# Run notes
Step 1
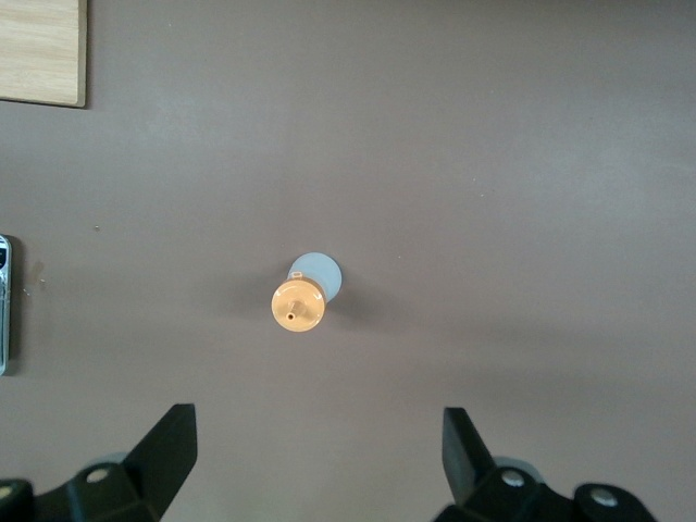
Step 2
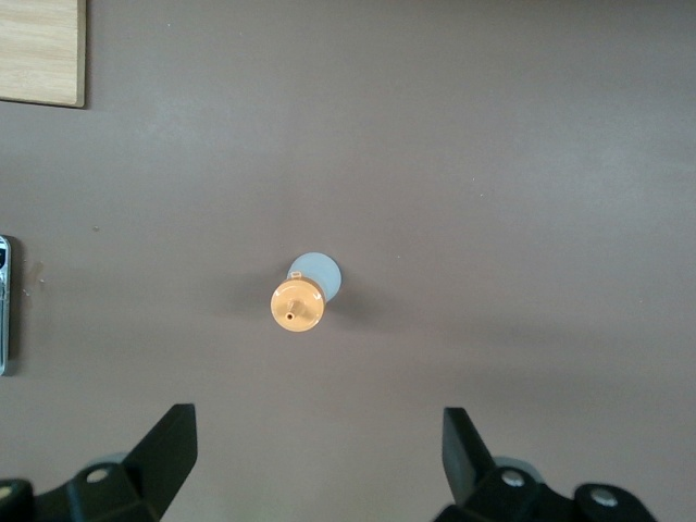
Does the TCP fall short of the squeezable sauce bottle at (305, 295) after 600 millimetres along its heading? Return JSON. {"result": false}
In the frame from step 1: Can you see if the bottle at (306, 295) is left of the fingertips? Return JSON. {"result": true}
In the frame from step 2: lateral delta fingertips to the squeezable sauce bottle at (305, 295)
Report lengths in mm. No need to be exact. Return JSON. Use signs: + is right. {"right_mm": -32}
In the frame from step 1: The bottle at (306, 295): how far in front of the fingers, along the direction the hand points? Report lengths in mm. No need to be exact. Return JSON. {"result_mm": 252}
